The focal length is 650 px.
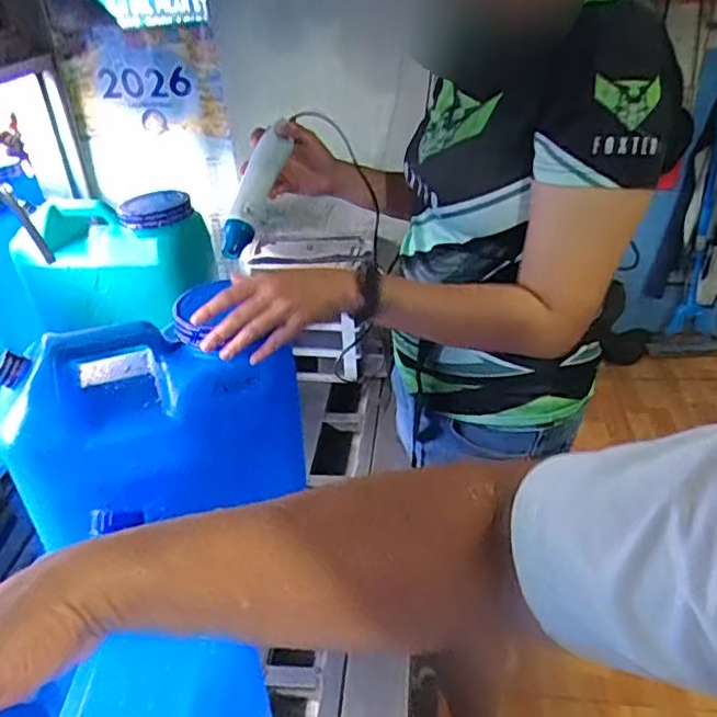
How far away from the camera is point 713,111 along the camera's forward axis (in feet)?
7.171

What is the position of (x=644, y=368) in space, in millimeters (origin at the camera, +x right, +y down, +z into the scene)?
(1198, 44, 2719)

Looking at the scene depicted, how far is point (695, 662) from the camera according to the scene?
259mm

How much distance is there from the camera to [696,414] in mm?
2484

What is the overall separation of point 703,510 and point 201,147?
1343mm

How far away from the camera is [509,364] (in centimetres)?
82.1

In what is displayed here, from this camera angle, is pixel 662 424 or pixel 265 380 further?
pixel 662 424

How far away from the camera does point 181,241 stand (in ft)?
3.638

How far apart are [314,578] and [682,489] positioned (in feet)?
0.565

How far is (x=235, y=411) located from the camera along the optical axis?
0.742 m

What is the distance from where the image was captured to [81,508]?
0.714 metres

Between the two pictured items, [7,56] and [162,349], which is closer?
[162,349]

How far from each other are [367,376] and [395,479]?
1.044m

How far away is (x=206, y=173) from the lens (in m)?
1.429

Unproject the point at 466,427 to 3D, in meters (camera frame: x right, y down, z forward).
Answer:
(0.149, 0.095, 0.896)

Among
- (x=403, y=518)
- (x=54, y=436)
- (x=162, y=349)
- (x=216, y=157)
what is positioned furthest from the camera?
(x=216, y=157)

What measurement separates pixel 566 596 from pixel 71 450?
569 mm

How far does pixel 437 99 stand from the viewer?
0.899m

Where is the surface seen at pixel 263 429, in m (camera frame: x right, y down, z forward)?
(-0.111, 0.083, 0.759)

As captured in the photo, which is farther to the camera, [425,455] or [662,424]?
[662,424]

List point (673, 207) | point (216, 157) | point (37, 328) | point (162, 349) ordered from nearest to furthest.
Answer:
point (162, 349) < point (37, 328) < point (216, 157) < point (673, 207)

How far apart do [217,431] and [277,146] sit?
409 mm

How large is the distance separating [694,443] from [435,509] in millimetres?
127
